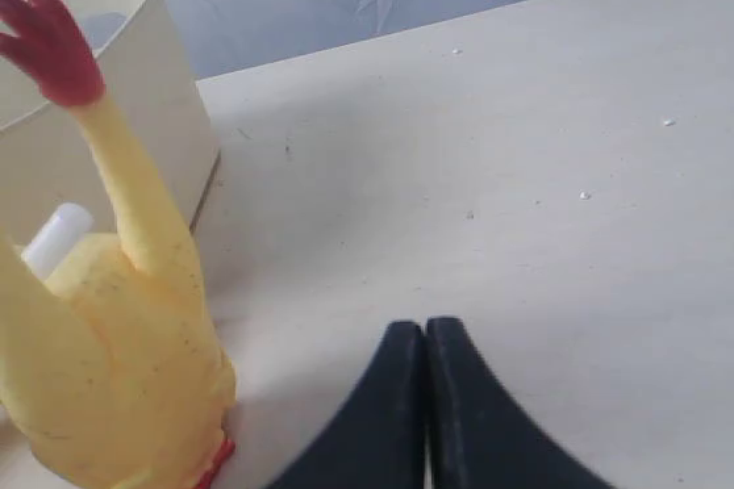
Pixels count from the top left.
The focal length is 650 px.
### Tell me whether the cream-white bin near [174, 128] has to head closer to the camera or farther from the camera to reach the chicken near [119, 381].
closer

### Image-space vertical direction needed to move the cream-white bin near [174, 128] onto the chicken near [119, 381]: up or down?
down

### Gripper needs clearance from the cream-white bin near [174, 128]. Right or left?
right

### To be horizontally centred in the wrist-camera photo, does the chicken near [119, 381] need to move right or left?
right

